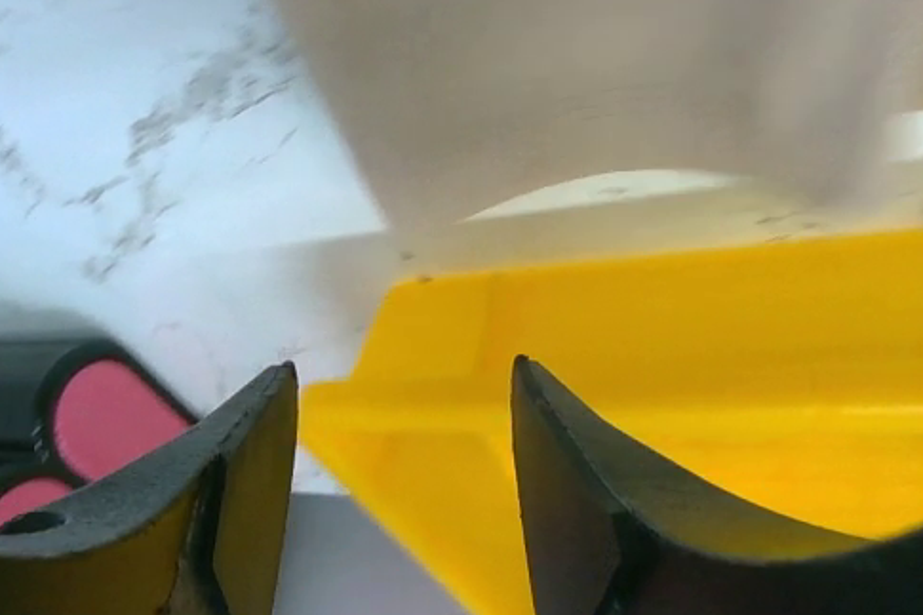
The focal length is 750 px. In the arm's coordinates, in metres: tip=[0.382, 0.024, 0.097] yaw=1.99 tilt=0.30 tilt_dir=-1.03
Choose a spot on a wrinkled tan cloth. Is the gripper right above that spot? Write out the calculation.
Wrinkled tan cloth: at (528, 6)
Going straight down, the gripper lands at: (491, 120)
Offset right in the picture ≈ 0.006 m
Offset up in the picture ≈ 0.035 m
Picture right, in the arm's axes = (cos(yaw), sin(yaw)) = (cos(1.99), sin(1.99)) = (-0.407, 0.913)
Picture up, in the arm's axes = (-sin(yaw), cos(yaw)) = (-0.913, -0.407)
Move = offset right * picture right + offset up * picture up = 0.006 * (-0.407, 0.913) + 0.035 * (-0.913, -0.407) = (-0.034, -0.009) m
Target = tip + move = (0.382, 0.024) + (-0.034, -0.009) = (0.348, 0.015) m
Length of the move = sqrt((-0.034)^2 + (-0.009)^2) = 0.035 m
Lined up (within 0.02 m)? 0.035 >= 0.02, so no
